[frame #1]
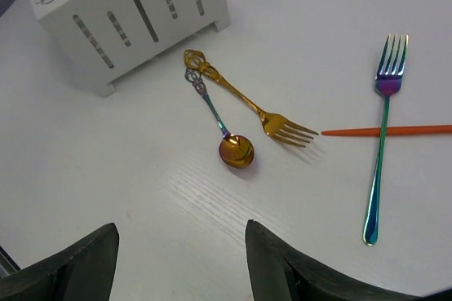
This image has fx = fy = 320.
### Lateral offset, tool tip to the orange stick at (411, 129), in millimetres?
right 212

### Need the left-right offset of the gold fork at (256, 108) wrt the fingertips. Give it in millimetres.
right 76

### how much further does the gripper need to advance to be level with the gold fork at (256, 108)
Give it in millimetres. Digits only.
211

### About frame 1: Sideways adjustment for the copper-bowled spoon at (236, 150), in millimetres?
right 50

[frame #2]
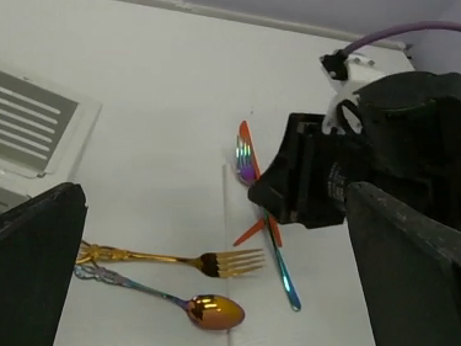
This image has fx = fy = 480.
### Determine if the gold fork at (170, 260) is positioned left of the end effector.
Yes

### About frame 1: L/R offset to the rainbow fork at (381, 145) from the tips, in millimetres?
right 184

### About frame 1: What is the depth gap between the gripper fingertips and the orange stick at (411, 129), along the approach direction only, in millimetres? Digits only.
153

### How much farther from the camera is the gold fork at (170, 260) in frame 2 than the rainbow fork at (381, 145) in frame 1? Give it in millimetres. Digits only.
166

